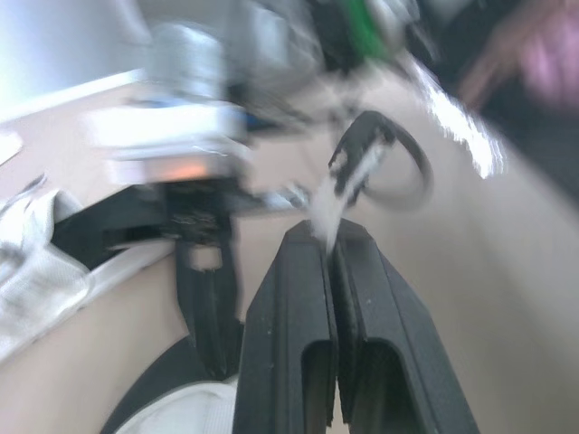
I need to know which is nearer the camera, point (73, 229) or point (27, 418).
Going with point (27, 418).

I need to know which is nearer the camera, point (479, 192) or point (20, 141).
Going with point (479, 192).

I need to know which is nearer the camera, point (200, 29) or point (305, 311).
Going with point (305, 311).

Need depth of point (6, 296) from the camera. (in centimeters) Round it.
I'd say 23 cm.

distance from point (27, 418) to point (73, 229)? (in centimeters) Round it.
It's about 12 cm.

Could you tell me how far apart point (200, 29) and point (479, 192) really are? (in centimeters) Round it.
~21 cm

